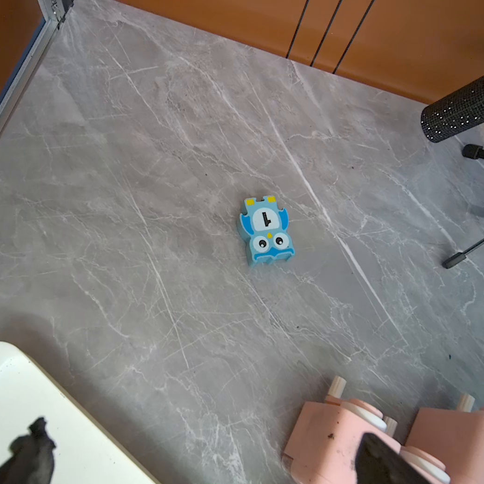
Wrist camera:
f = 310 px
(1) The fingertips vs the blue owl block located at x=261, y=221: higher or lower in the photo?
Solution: lower
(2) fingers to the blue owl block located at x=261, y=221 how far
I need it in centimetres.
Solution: ~27 cm
